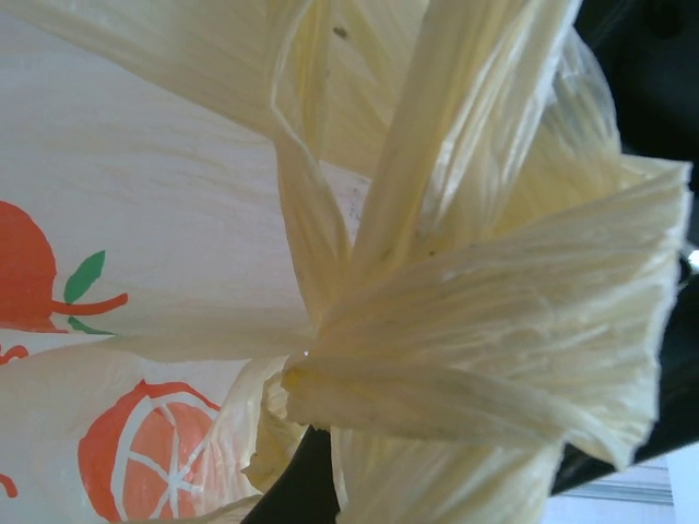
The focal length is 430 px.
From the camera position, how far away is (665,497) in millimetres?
612

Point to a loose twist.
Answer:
(318, 361)
